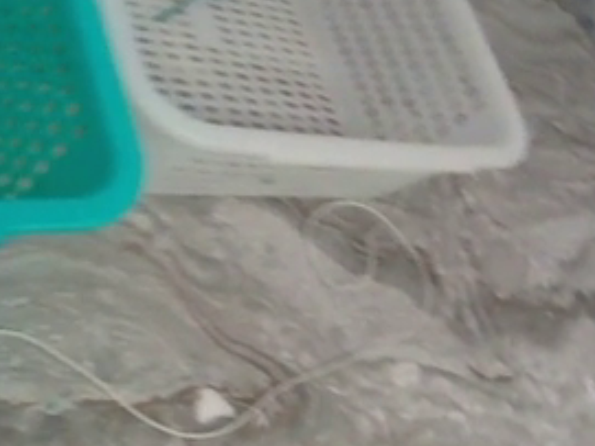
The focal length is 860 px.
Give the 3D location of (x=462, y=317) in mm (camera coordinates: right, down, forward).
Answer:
(108, 62, 561)

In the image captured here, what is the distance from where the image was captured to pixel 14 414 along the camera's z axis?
1.218 ft

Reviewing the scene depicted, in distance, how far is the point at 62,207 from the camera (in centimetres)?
30.9

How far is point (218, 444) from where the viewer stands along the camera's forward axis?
16.35 inches

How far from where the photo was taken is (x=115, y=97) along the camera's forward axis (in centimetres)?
34.9

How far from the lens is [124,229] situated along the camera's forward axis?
45.2cm

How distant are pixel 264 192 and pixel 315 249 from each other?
51 millimetres

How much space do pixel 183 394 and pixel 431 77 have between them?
26.3cm

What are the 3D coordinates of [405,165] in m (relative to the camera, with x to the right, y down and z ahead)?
(0.055, -0.029, 0.437)

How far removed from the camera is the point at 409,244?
0.569 m

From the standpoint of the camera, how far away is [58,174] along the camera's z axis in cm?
35.9

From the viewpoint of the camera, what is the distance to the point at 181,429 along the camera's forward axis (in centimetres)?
40.9

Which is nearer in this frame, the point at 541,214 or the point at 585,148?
the point at 541,214

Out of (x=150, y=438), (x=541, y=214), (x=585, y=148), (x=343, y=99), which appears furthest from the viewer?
(x=585, y=148)

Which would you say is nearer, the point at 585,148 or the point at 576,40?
the point at 585,148

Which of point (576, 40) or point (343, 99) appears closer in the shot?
point (343, 99)

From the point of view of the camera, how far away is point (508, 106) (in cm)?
52.0

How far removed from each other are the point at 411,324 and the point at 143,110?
9.60 inches

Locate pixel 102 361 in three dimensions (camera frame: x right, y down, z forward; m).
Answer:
(-0.091, 0.065, 0.406)

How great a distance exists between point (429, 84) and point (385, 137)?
4.6 cm

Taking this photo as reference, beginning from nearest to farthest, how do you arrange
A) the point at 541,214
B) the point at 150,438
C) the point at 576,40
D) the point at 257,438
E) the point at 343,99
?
the point at 150,438, the point at 257,438, the point at 343,99, the point at 541,214, the point at 576,40

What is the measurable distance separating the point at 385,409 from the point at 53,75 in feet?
0.832

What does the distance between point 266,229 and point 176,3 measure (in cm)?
16.4
